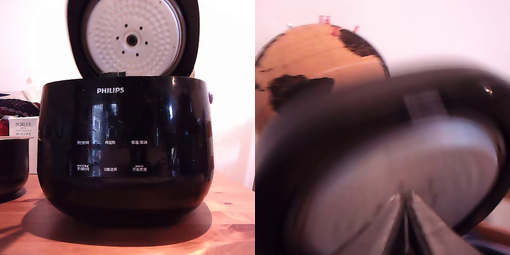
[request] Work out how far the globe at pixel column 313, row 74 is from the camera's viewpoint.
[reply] about 50.0 cm
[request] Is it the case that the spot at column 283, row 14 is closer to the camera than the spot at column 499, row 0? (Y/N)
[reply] Y
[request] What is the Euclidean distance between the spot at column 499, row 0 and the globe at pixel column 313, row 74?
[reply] about 59.2 cm
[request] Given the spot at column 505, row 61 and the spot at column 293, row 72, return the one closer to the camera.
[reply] the spot at column 293, row 72
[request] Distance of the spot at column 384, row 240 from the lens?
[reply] about 9.3 cm
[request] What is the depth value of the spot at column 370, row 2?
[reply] about 73.4 cm
